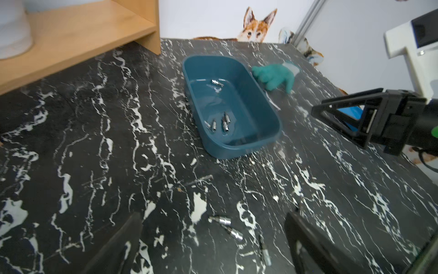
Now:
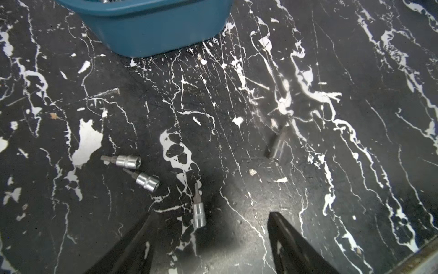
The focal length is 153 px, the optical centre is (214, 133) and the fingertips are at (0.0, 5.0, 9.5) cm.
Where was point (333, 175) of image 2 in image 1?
[332, 235]
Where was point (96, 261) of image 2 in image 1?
out of view
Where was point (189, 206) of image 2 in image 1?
[258, 252]
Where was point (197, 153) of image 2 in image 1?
[257, 217]
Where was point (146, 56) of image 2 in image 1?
[225, 158]
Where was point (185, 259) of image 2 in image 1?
out of view
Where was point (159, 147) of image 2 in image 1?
[237, 212]
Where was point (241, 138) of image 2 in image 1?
[280, 209]
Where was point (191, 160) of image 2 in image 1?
[255, 222]
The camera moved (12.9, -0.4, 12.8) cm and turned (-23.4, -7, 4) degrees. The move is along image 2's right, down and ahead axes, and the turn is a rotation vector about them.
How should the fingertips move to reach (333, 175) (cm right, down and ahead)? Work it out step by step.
Match in image 1: (332, 235)
Lens distortion: small, but non-square pixels can throw off triangulation
Depth ≈ 16.0 cm
Right of the camera ≈ 12.5 cm
Down from the camera ≈ 4.1 cm
Offset = (right, down, depth) - fingertips = (12.5, 4.1, 16.0) - (0.0, 5.0, 9.5) = (12.5, -0.9, 6.5) cm
Would the fingertips close on that exact spot? no
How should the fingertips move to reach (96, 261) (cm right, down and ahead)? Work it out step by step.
Match in image 1: out of view, so can't triangulate
Depth ≈ 12.5 cm
Right of the camera ≈ -9.6 cm
Down from the camera ≈ 9.8 cm
Offset = (right, down, depth) - fingertips = (-9.6, 9.8, 12.5) - (0.0, 5.0, 9.5) = (-9.6, 4.8, 3.0) cm
Would the fingertips close on that exact spot? no
